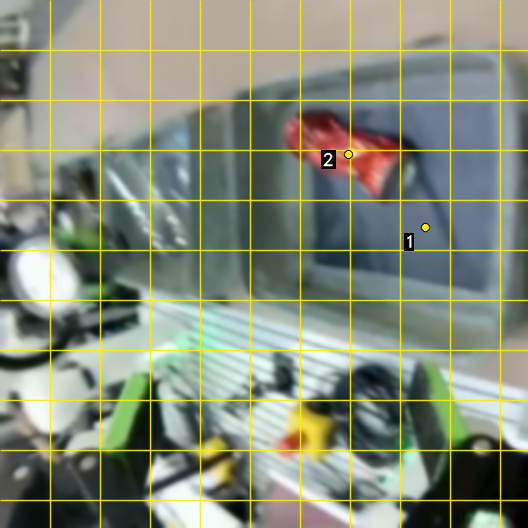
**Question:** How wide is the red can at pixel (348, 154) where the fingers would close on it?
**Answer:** 0.044m.

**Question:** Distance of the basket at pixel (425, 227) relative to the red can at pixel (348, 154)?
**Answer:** 0.094m.

